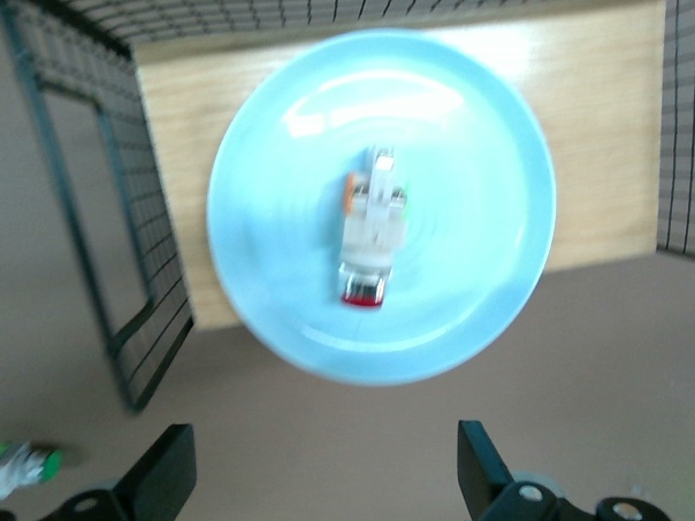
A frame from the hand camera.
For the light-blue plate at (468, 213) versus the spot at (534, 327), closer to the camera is the light-blue plate at (468, 213).
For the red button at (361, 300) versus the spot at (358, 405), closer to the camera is the red button at (361, 300).
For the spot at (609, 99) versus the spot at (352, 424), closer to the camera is the spot at (609, 99).
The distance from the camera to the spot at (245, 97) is 23.1 centimetres.
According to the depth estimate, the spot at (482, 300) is 26.2 centimetres from the camera.
